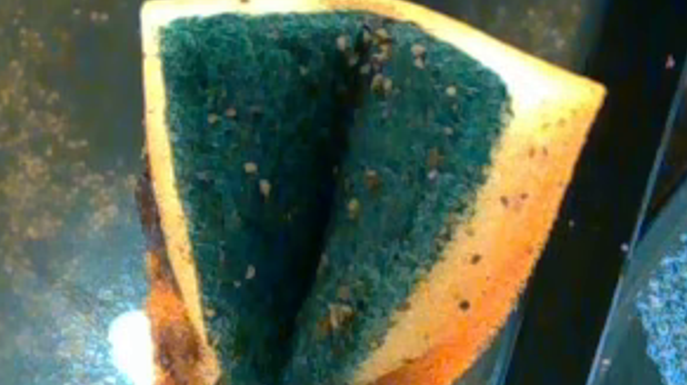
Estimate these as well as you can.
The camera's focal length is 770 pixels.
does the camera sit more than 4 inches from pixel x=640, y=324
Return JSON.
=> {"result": true}
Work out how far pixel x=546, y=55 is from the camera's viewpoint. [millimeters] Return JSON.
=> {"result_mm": 186}
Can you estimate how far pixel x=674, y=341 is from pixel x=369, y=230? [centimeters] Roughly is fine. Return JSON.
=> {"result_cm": 15}
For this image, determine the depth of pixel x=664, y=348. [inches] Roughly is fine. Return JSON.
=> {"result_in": 8}
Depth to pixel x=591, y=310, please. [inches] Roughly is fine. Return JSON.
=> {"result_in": 7}
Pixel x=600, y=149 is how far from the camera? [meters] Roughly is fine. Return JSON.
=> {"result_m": 0.17}
